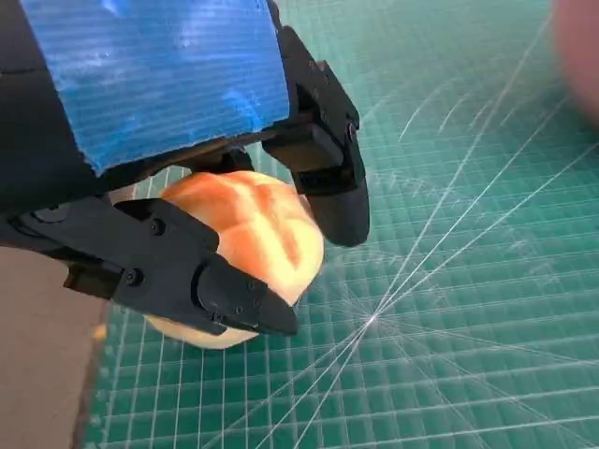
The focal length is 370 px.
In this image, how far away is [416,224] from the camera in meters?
0.21

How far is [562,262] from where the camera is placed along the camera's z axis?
0.19 m

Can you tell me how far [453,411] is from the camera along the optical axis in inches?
6.09

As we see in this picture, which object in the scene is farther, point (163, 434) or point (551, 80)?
point (551, 80)

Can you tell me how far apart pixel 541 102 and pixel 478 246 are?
152mm

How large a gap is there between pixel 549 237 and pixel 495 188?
4.2cm

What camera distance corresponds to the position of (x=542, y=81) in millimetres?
288

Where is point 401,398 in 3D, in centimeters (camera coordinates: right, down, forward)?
(4.5, 7.5, 15.9)

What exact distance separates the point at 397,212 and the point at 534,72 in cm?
19.4

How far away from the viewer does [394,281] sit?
0.631 ft

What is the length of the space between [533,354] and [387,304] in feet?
0.22

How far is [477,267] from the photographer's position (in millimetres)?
194

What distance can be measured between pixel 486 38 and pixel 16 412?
42.4 centimetres

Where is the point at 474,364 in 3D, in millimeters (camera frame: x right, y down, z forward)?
(80, 63, 166)

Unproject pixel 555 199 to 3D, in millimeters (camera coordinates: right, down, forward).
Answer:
(155, -16, 218)

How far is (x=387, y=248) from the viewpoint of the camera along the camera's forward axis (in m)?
0.20

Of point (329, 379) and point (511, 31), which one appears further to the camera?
point (511, 31)

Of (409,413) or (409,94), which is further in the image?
(409,94)

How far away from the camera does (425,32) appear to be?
34.1cm

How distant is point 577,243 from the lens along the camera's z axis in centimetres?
20.0

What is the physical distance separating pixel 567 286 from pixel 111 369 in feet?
0.75
